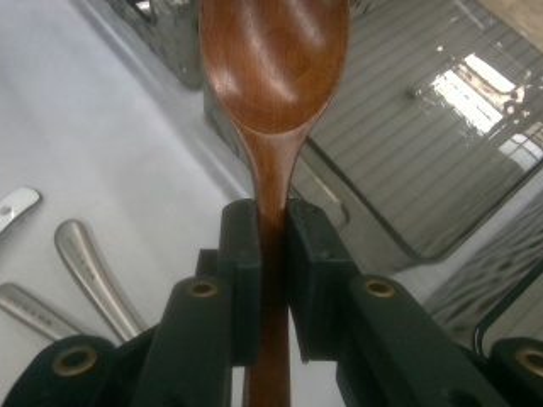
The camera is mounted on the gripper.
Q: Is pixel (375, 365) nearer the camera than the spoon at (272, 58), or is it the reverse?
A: pixel (375, 365)
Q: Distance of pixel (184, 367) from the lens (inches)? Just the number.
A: 2.0
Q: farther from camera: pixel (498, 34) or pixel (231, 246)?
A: pixel (498, 34)
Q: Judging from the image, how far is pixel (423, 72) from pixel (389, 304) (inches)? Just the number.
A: 10.2
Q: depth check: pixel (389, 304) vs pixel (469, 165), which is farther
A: pixel (469, 165)
